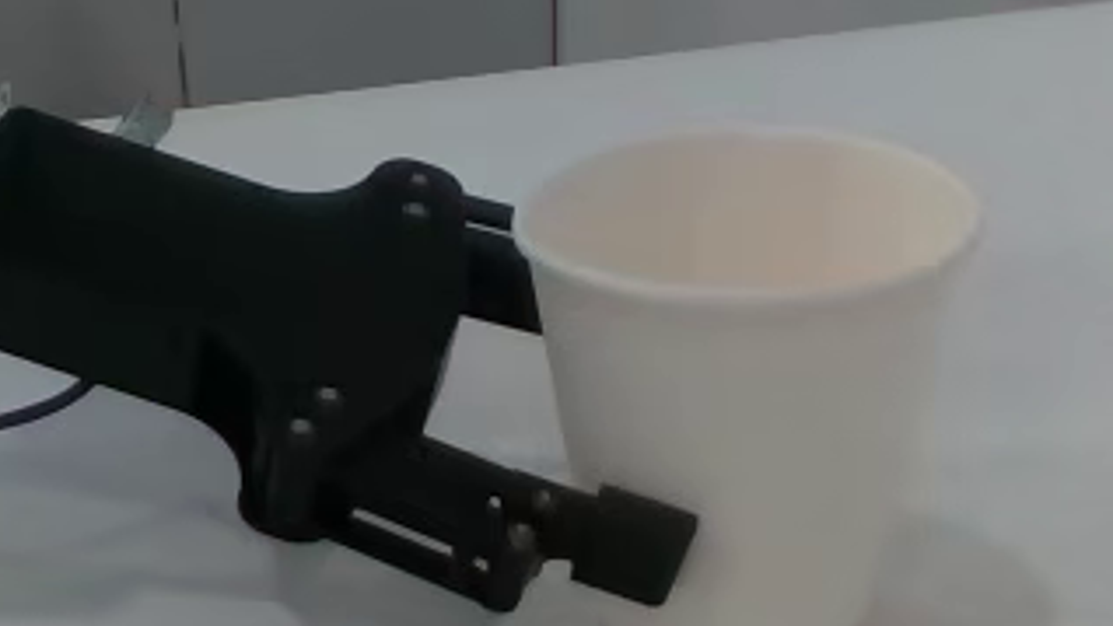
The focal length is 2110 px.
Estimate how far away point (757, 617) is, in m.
0.39
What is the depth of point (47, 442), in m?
0.48
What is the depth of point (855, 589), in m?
0.39
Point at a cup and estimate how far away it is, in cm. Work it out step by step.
Position in the image: (750, 386)
Opposite edges: (558, 402), (929, 402)
Span in the image = 929 - 558 = 371 px
True span ~ 6.4 cm
Distance from the camera = focal length * true span / span in the image = 2110 * 6.4 / 371 = 36.4 cm
